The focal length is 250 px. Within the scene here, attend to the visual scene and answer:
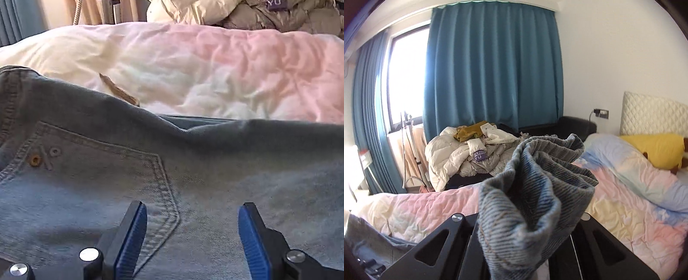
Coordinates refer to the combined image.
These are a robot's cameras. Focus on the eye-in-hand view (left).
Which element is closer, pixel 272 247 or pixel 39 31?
pixel 272 247

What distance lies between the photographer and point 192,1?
824 millimetres

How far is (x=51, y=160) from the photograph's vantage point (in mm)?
218

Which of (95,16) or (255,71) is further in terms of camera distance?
(95,16)

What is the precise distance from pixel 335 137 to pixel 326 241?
0.121 m

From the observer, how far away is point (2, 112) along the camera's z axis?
8.78 inches

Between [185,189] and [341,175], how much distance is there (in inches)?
6.16

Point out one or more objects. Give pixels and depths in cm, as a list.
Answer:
- bed [232, 62]: 37.0 cm
- back pocket [78, 192]: 19.7 cm

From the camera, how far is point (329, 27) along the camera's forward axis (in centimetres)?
81.8

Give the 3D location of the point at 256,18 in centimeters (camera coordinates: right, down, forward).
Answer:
(31.1, -45.6, 81.2)

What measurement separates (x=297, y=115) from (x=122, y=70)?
10.20 inches

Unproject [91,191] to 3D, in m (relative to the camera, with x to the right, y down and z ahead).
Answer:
(-0.070, 0.044, 0.204)

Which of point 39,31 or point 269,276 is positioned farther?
point 39,31

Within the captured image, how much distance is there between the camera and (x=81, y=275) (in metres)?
0.067

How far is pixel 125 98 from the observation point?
307 millimetres

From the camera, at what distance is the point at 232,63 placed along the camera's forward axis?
0.370 metres

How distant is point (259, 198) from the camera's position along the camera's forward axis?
0.202 metres
